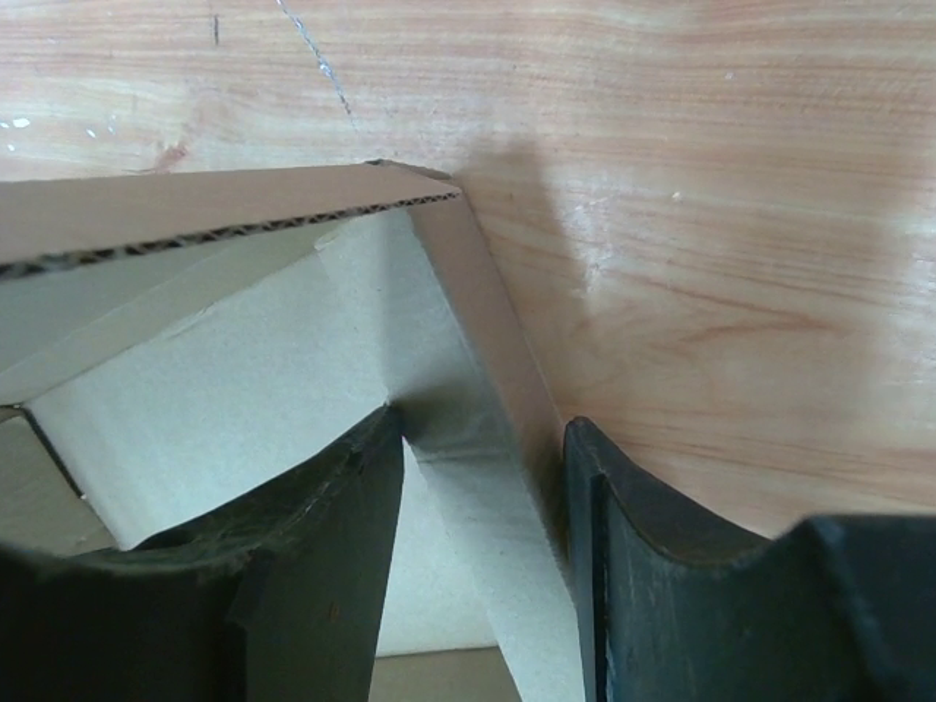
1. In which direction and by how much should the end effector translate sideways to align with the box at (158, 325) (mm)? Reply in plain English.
Roughly 98mm left for the box.
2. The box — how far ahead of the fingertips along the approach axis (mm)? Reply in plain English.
42mm in the pointing direction.
